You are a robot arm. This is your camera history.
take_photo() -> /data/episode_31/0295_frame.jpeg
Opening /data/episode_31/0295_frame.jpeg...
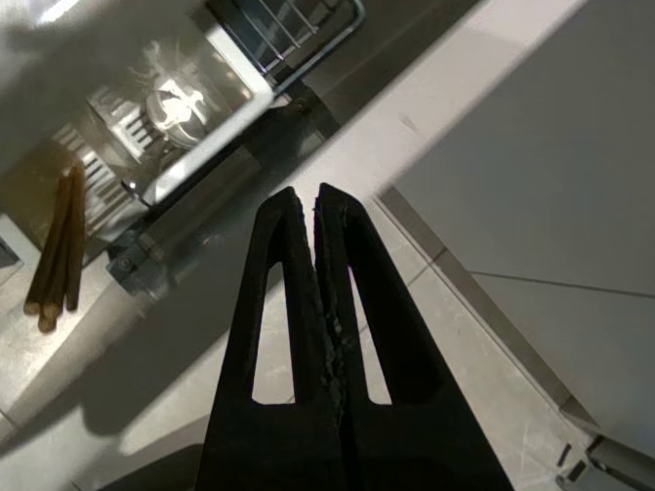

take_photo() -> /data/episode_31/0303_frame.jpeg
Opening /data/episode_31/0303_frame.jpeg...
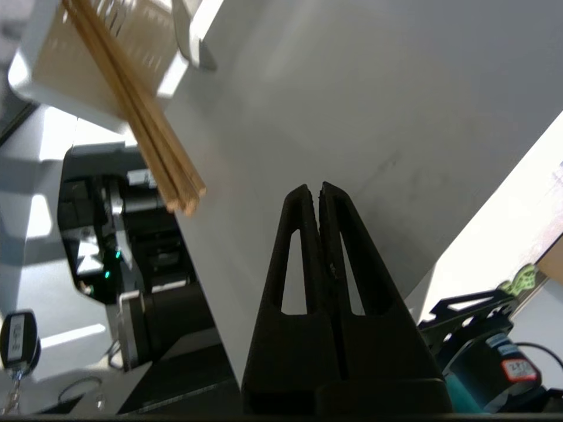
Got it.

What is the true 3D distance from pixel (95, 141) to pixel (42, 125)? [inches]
2.6 in

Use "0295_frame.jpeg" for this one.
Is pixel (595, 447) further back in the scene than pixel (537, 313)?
yep

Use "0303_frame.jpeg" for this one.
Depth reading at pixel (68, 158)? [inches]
21.1 in

